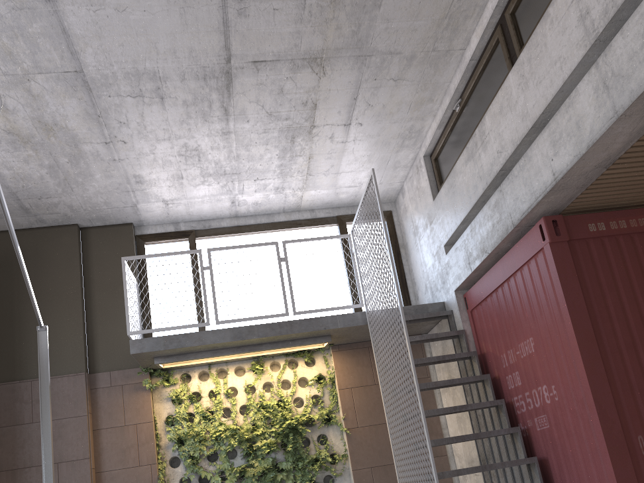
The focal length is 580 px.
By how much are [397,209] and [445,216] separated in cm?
184

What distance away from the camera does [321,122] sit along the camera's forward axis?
6556 millimetres

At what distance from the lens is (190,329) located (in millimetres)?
7460

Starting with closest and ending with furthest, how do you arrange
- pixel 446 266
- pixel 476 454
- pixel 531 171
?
pixel 531 171
pixel 476 454
pixel 446 266

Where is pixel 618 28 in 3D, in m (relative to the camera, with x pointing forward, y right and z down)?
(3.90, 1.86, -1.32)

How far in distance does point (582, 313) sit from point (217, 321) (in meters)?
3.78

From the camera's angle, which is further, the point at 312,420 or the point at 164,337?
the point at 312,420

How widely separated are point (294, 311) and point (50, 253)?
129 inches

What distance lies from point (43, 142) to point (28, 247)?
1.93m

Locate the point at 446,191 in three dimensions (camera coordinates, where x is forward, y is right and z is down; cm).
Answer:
(661, 138, -54)

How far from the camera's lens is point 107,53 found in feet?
17.0

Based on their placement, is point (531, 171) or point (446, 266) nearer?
point (531, 171)

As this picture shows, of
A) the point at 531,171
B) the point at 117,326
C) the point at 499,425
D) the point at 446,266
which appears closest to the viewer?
the point at 531,171

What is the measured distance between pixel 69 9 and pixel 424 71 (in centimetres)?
322

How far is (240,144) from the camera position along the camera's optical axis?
21.9 ft

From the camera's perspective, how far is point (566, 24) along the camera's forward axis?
427cm

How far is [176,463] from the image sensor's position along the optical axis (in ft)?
22.6

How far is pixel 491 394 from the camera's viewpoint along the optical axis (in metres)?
5.78

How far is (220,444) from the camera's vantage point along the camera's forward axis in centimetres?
684

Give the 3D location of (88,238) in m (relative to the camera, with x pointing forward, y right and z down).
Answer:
(7.69, -3.06, -0.04)

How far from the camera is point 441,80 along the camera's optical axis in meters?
6.25

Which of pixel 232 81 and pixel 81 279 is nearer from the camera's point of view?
pixel 232 81

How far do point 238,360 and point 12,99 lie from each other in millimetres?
3716
